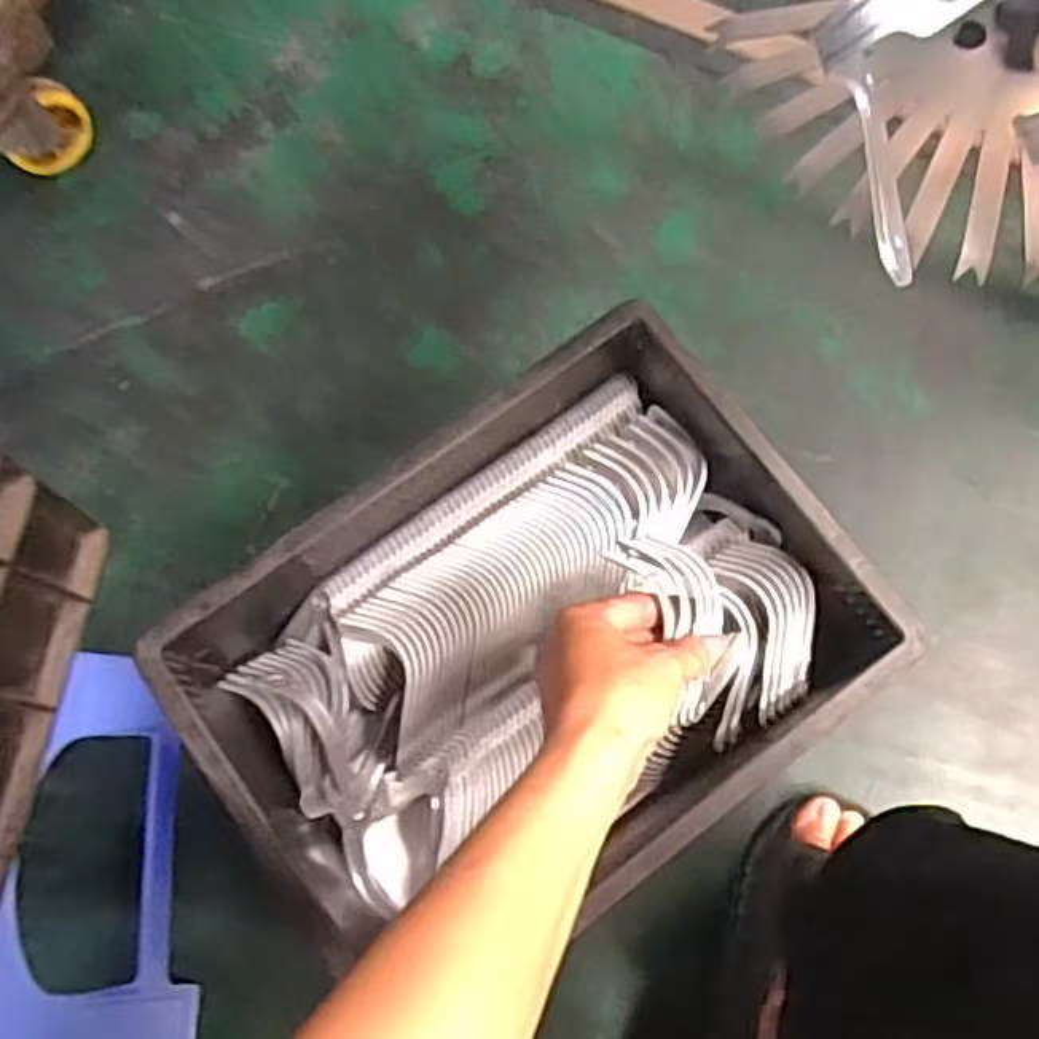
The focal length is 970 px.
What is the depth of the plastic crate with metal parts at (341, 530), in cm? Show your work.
Opposite edges: (260, 861), (773, 448)
Actual size ≈ 36.7 cm
Apparent size = √((773 - 260)² + (861 - 448)²) = 659 px
Depth = focal length · actual size / apparent size = 970 · 36.7 / 659 = 54.0 cm
